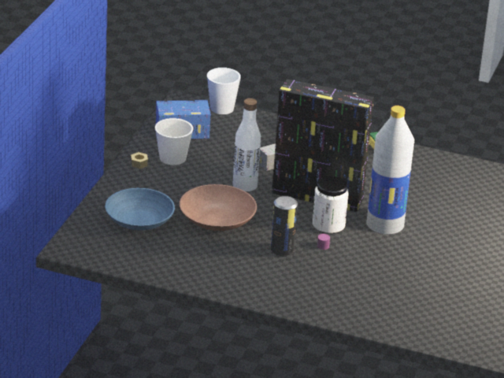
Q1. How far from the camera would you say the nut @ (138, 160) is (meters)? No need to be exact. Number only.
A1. 4.7

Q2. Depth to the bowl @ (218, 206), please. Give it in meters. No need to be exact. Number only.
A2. 4.6

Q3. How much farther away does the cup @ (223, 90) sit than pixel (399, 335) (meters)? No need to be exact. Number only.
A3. 0.7

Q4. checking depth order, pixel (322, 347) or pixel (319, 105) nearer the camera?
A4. pixel (319, 105)

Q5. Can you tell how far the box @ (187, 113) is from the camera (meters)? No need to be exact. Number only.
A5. 4.8

